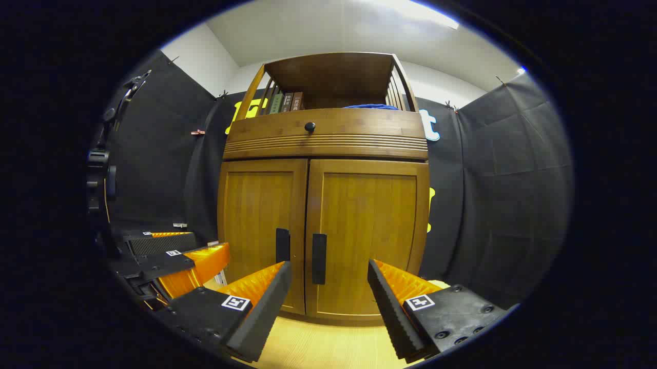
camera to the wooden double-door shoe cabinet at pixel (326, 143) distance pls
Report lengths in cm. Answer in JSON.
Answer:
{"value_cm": 36.1}
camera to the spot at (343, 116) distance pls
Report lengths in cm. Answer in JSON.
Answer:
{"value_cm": 36.9}
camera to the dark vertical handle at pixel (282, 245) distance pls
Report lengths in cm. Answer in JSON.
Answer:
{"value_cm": 31.9}
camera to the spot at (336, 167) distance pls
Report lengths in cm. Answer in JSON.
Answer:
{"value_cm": 35.1}
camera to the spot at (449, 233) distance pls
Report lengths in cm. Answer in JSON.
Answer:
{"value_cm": 83.8}
